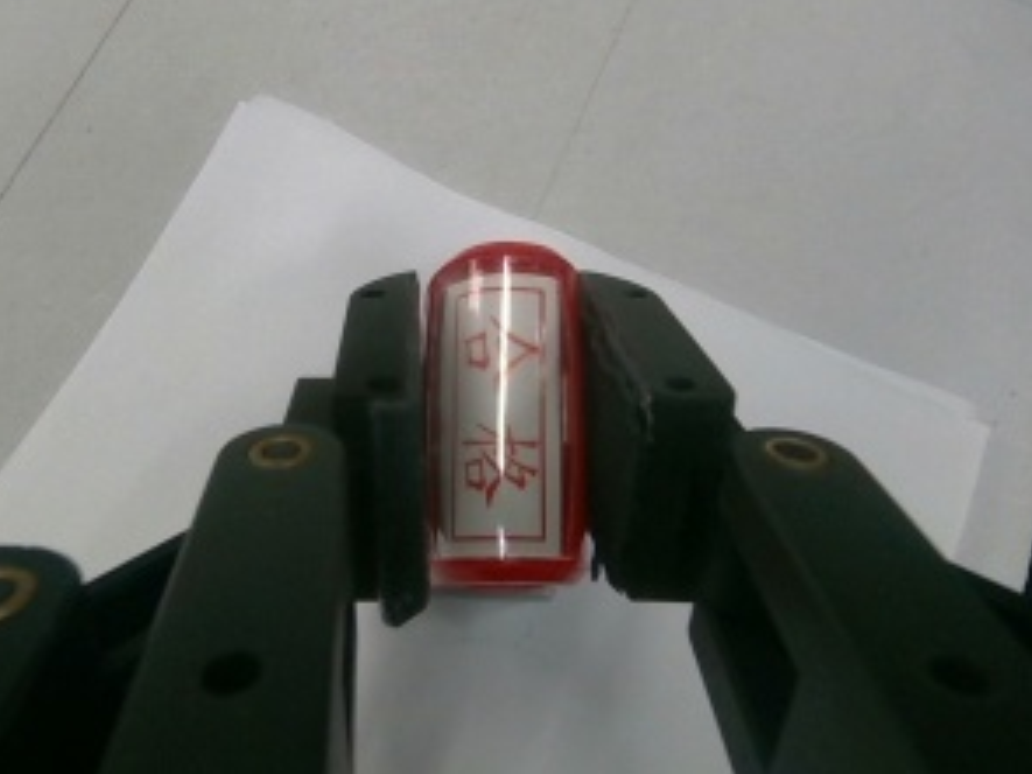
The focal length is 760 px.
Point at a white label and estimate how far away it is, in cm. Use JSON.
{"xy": [502, 415], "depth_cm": 10.3}
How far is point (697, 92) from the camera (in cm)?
15.5
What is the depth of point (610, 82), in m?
0.15
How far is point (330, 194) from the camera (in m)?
0.14
